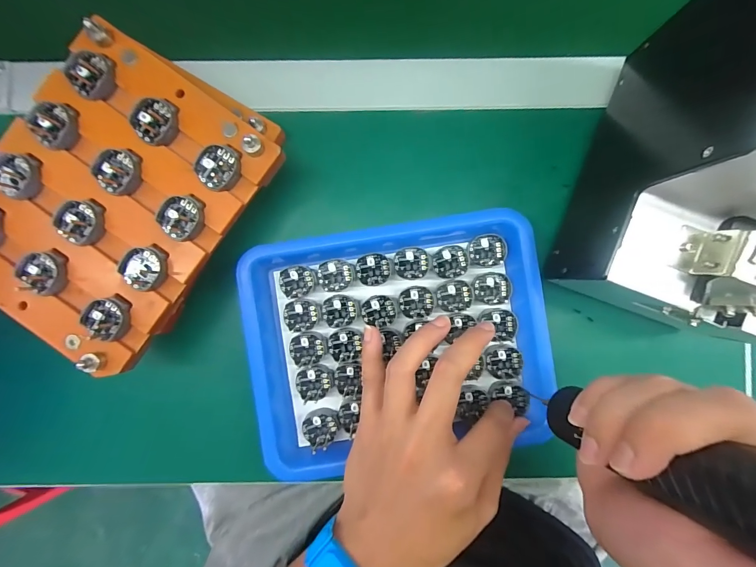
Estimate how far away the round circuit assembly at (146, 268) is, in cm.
22.0
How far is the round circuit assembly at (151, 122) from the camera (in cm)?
22.1
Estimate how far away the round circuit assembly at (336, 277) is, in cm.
26.4
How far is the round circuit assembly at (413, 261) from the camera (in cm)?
26.5
